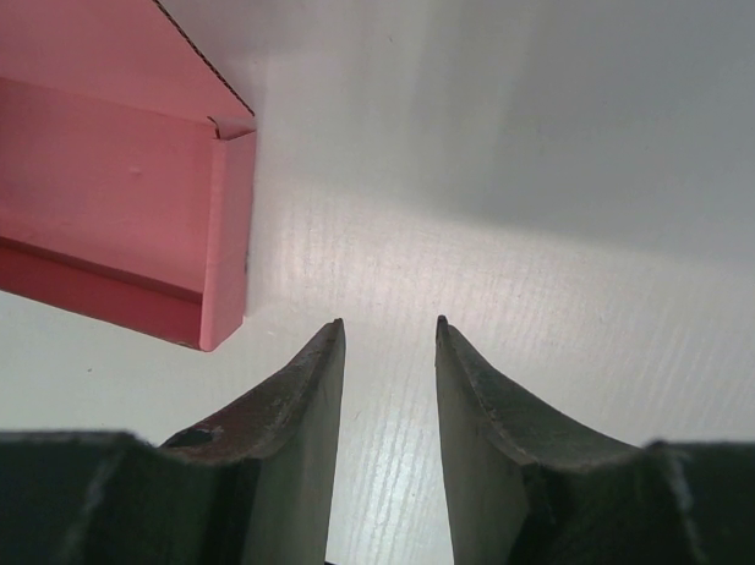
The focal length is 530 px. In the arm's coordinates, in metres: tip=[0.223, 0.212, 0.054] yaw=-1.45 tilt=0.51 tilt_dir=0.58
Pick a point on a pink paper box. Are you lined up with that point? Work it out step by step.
Pink paper box: pixel (56, 87)
Where the gripper would land: (422, 262)
Error right in the image ≈ -0.138 m
Error up in the image ≈ 0.058 m
Image right, in the arm's axes = (cos(yaw), sin(yaw)) = (cos(-1.45), sin(-1.45)) = (0.121, -0.993)
Image up, in the arm's axes = (-sin(yaw), cos(yaw)) = (0.993, 0.121)
Move = error right × image right + error up × image up = -0.138 × (0.121, -0.993) + 0.058 × (0.993, 0.121) = (0.041, 0.144) m
Goal = tip + move = (0.223, 0.212) + (0.041, 0.144) = (0.264, 0.356) m
Distance to move = √(0.041² + 0.144²) = 0.150 m
Lined up (within 0.02 m)? 0.150 ≥ 0.02, so no
